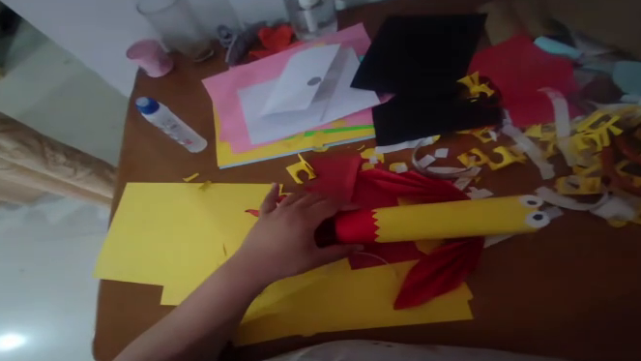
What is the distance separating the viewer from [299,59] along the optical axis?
0.54 metres

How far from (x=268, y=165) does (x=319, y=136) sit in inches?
3.79

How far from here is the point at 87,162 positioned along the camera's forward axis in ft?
2.55

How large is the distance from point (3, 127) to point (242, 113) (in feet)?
1.70

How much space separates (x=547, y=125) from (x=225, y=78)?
0.49 m

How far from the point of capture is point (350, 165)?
442 millimetres

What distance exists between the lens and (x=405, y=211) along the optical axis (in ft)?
1.09

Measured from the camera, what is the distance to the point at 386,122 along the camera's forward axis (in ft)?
1.53

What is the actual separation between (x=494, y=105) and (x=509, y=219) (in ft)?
0.66

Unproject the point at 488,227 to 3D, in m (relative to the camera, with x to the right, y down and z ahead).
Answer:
(0.179, 0.067, 0.320)

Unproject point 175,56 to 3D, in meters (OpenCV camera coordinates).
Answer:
(-0.274, -0.301, 0.638)

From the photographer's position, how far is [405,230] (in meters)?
0.33

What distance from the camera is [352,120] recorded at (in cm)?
48.4

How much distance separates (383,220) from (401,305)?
0.442 feet

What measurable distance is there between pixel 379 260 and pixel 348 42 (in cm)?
45.5

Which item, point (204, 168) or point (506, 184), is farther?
point (204, 168)

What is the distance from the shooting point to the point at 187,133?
1.567 ft

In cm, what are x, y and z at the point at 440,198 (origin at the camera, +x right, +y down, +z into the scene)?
(14.9, 3.1, 38.4)

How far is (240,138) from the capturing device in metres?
0.51
